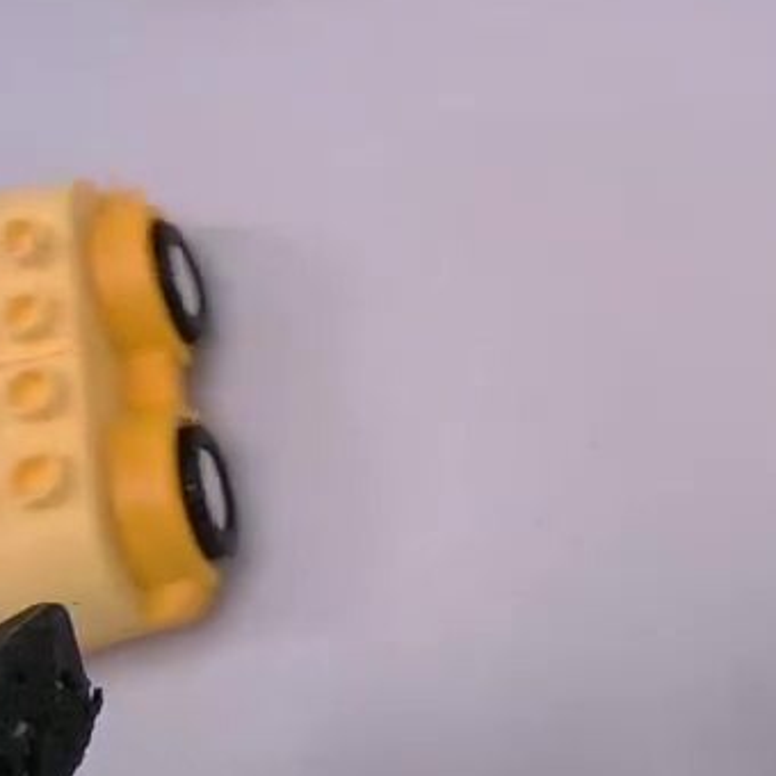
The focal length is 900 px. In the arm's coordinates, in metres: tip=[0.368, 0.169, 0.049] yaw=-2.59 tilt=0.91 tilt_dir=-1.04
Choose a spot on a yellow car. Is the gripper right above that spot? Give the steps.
Yellow car: pixel (33, 325)
Going straight down, the gripper lands at: (514, 701)
Error right in the image ≈ -0.086 m
Error up in the image ≈ 0.060 m
Image right, in the arm's axes = (cos(yaw), sin(yaw)) = (cos(-2.59), sin(-2.59)) = (-0.852, -0.524)
Image up, in the arm's axes = (-sin(yaw), cos(yaw)) = (0.524, -0.852)
Move = error right × image right + error up × image up = -0.086 × (-0.852, -0.524) + 0.060 × (0.524, -0.852) = (0.105, -0.006) m
Target = tip + move = (0.368, 0.169) + (0.105, -0.006) = (0.473, 0.163) m
Length of the move = √(0.105² + (-0.006)²) = 0.105 m
Lined up (within 0.02 m)? 0.105 ≥ 0.02, so no
